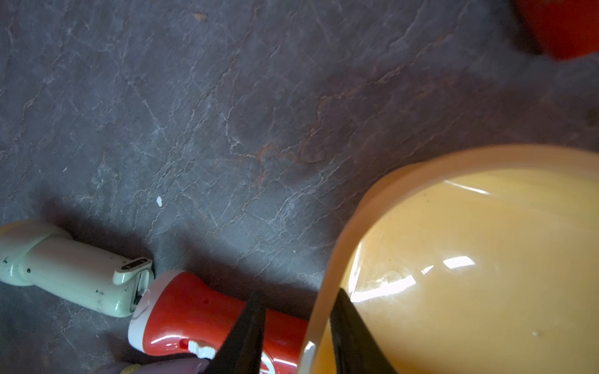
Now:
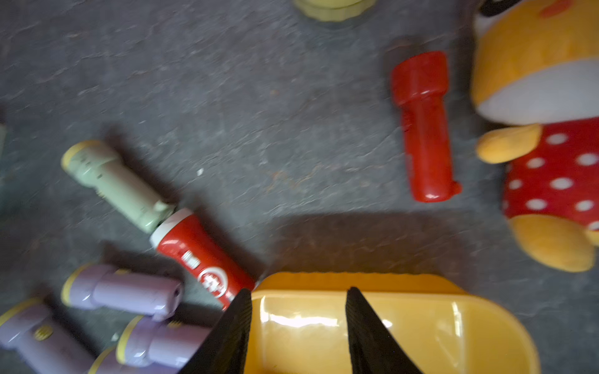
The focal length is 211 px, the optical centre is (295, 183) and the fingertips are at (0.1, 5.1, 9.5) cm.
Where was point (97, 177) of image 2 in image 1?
[27, 273]
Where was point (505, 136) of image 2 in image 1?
out of view
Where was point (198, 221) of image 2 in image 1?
[191, 274]
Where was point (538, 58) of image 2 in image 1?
out of view
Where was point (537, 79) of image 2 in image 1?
out of view
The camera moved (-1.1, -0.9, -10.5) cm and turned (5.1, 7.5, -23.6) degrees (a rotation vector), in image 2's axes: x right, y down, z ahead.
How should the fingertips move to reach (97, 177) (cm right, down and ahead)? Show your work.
Match in image 1: (27, 273)
Lens distortion: small
Without the rotation = (27, 273) rotated by (-5.1, -7.5, 23.6) degrees = (-91, 166)
Disparity in x = -91 − 97 = -188 px
Pixels from centre = -91 − 295 = -386 px
Depth = (focal length × move right − pixels from centre × move ahead) / disparity = (211 × (-1.1) − (-386) × (-10.5)) / (-188) = (-232.1 − 4053) / (-188) = -4285.1 / (-188) = 22.8 cm
Right of the camera ≈ -21.6 cm
Down from the camera ≈ -0.5 cm
Offset = (right, down, depth) − fingertips = (-21.6, -0.5, 22.8) − (0.1, 5.1, 9.5) = (-21.7, -5.6, 13.3) cm
Between the fingers? no
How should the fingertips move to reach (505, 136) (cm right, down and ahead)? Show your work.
Match in image 1: out of view, so can't triangulate
Estimated depth ≈ 16.7 cm
Right of the camera ≈ 16.7 cm
Down from the camera ≈ -3.4 cm
Offset = (right, down, depth) − fingertips = (16.7, -3.4, 16.7) − (0.1, 5.1, 9.5) = (16.6, -8.5, 7.2) cm
Between the fingers? no
